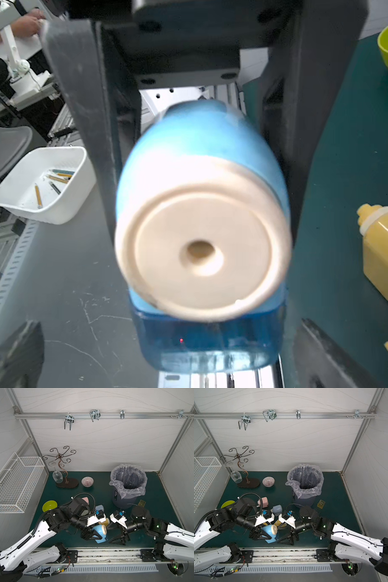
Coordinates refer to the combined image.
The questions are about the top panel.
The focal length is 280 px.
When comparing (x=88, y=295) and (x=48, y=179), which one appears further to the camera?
(x=48, y=179)

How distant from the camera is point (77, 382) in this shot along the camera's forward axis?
364 mm

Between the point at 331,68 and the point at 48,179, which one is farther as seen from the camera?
the point at 48,179

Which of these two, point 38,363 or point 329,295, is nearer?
point 38,363

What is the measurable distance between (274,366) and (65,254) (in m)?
0.38

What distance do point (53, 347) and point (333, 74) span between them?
462 mm

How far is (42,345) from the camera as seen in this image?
9.6 cm

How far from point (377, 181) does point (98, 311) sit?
1.358 feet

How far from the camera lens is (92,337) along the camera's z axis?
39.2cm

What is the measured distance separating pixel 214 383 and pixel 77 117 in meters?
0.31

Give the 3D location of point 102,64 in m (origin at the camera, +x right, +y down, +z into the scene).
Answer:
(-0.031, -0.041, 0.092)

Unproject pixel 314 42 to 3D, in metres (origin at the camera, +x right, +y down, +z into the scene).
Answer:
(0.036, -0.043, 0.089)

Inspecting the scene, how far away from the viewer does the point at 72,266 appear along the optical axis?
1.595 feet

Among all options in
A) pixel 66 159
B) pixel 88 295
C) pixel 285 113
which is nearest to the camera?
pixel 285 113

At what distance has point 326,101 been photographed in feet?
0.32

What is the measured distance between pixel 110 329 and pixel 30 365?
331 millimetres

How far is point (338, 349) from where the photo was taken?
0.292 feet

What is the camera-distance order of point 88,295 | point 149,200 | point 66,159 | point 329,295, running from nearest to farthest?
1. point 149,200
2. point 329,295
3. point 88,295
4. point 66,159

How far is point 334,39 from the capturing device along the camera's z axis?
0.09 metres

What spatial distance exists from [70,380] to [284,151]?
40.2cm

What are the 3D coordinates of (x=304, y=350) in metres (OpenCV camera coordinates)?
(0.036, 0.049, 0.104)

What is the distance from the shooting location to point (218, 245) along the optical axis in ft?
0.27

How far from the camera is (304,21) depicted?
0.09m
